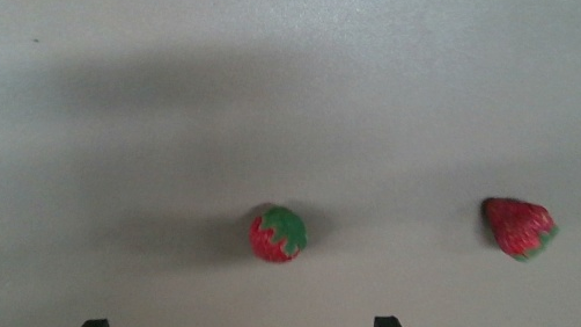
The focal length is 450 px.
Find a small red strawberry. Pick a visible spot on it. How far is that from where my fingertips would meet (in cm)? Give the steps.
Where the fingertips would meet: at (243, 326), depth: about 16.4 cm
Small red strawberry: at (522, 225), depth: about 24.4 cm
Forward = object depth - fingertip depth = 24.4 - 16.4 = 8.0 cm
Right of the fingertips: about 14.8 cm
Down from the fingertips: about -2.6 cm
Total distance = sqrt(forward^2 + right^2 + down^2) = sqrt(8.0^2 + 14.8^2 + (-2.6)^2) = 17.0 cm
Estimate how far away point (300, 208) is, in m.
0.265
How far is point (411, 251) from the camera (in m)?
0.272
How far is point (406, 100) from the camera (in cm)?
24.8
